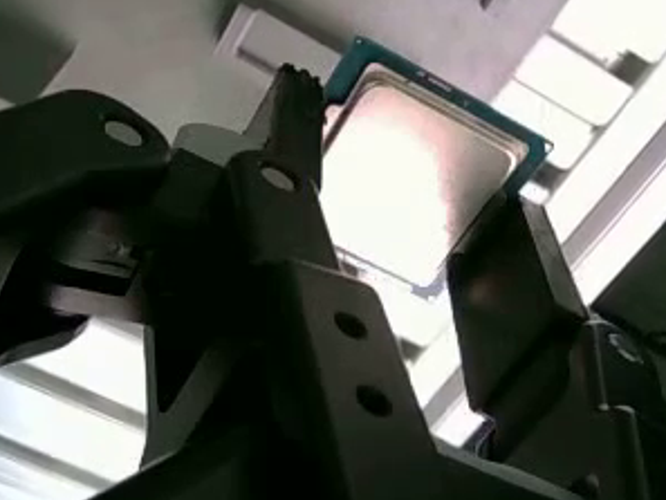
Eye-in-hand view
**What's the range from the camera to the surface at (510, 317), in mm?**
141 millimetres

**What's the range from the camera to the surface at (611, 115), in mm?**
260 millimetres

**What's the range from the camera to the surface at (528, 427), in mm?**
125 millimetres

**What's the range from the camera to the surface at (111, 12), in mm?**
240 millimetres

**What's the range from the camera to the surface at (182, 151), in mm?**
123 millimetres

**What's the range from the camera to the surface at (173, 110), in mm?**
256 millimetres

